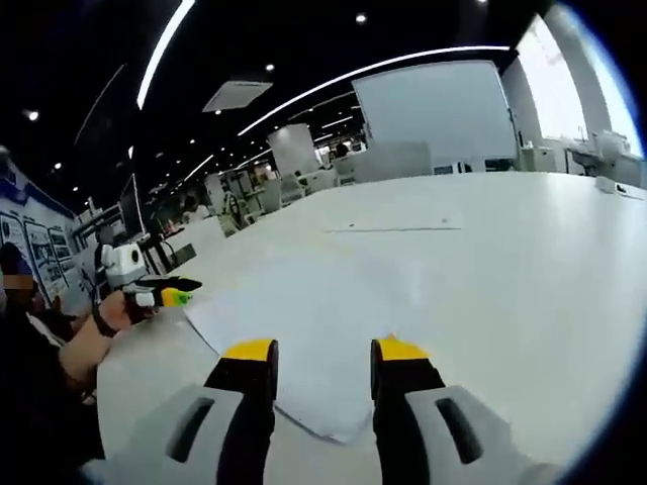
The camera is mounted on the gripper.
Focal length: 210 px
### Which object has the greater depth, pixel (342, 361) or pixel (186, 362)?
pixel (186, 362)

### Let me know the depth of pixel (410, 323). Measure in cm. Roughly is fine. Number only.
17

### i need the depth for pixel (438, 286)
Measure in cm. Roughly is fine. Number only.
21

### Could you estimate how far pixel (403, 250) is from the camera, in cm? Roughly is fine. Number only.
30

